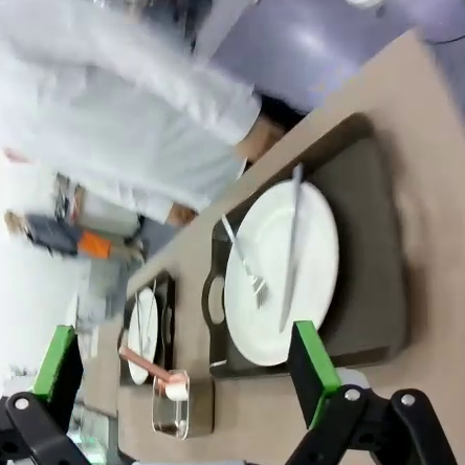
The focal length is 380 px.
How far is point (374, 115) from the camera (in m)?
0.424
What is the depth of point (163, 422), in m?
0.733
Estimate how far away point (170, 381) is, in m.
0.686
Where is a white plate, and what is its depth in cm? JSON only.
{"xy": [264, 233], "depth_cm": 57.7}
